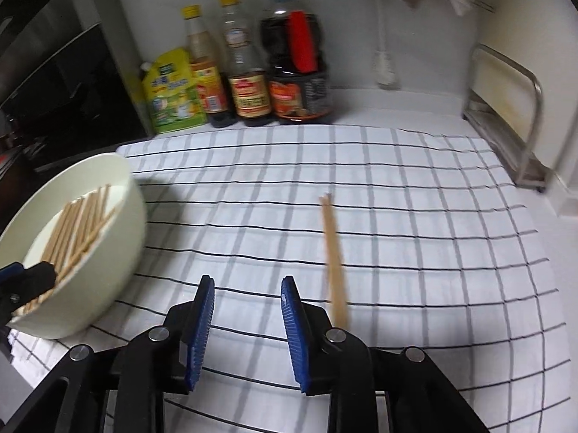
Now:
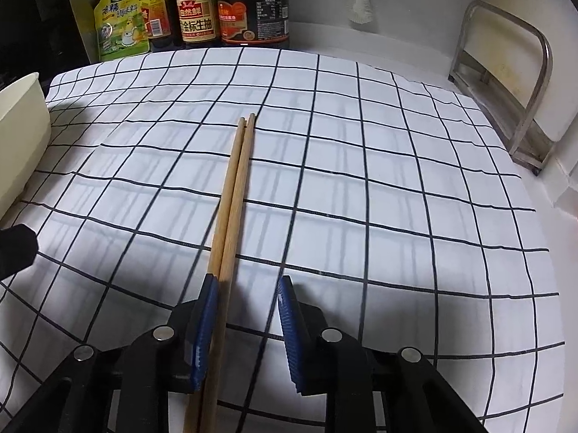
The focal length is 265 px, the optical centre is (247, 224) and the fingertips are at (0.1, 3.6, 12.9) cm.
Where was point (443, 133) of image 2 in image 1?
[464, 183]
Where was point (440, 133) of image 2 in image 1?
[462, 184]
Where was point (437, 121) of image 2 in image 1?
[459, 173]
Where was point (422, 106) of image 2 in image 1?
[446, 161]
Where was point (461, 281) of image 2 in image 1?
[483, 296]
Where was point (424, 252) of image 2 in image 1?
[457, 281]
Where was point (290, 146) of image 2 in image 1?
[359, 218]
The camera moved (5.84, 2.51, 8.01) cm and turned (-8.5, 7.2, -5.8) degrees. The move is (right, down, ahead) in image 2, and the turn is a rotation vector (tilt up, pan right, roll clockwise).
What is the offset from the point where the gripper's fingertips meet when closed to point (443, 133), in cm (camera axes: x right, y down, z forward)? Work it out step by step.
In image 1: (464, 183)
Lens distortion: too large to triangulate
Depth ~ 19.6 cm
Right of the camera ~ 19.4 cm
Down from the camera ~ -9.1 cm
From the fingertips = (right, down, depth) - fingertips = (19.4, -9.1, 19.6) - (0.1, 3.6, 12.9) = (19.3, -12.7, 6.7) cm
Between the fingers? no
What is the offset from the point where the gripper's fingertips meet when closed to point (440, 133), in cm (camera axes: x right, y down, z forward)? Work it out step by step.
In image 1: (462, 184)
Lens distortion: too large to triangulate
Depth ~ 19.7 cm
Right of the camera ~ 19.0 cm
Down from the camera ~ -9.0 cm
From the fingertips = (right, down, depth) - fingertips = (19.0, -9.0, 19.7) - (0.1, 3.6, 12.9) = (18.9, -12.6, 6.8) cm
Between the fingers? no
